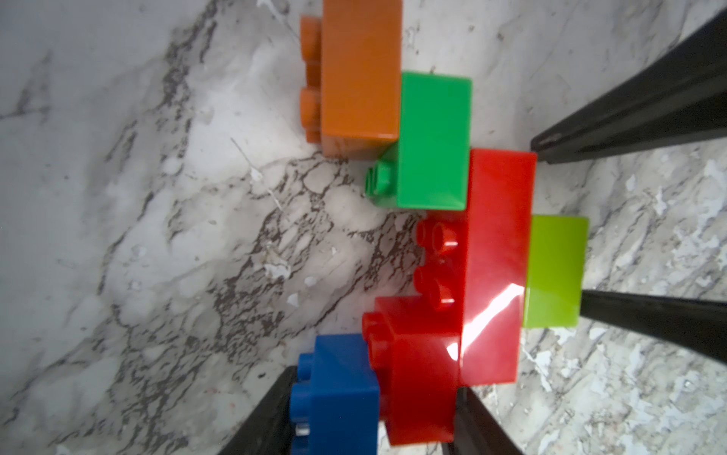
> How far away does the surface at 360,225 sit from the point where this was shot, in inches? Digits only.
3.8
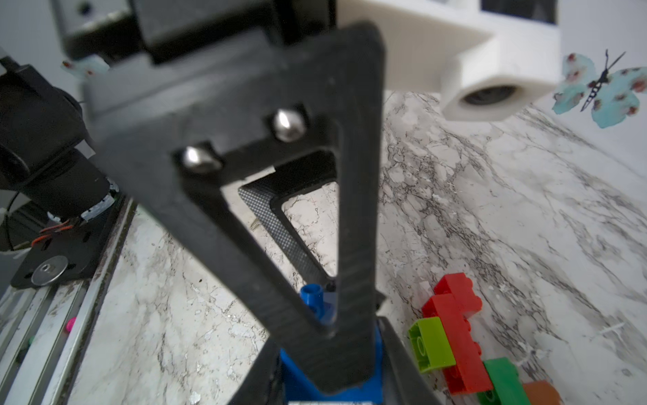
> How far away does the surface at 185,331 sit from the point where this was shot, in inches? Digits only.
8.5
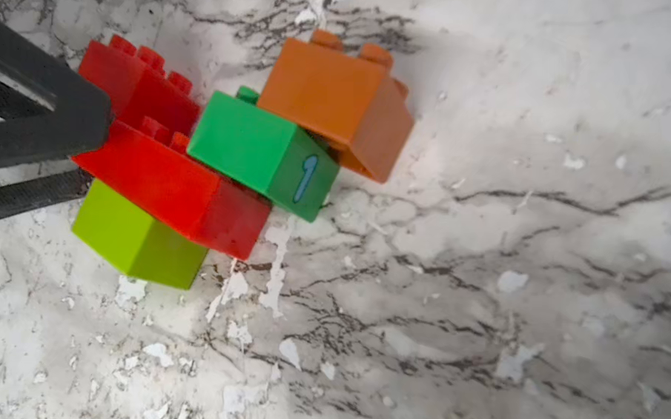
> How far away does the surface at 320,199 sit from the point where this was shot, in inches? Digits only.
6.3
